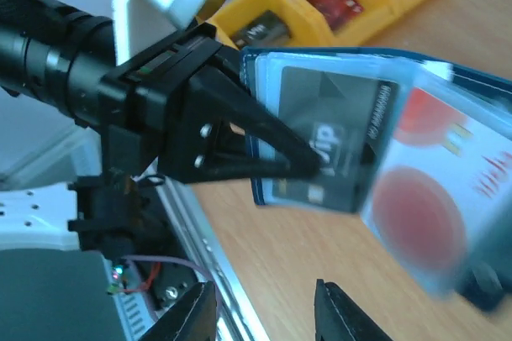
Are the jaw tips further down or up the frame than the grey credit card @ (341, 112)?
down
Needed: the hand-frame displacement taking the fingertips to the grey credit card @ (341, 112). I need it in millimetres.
right 36 mm / up 33 mm / forward 87 mm
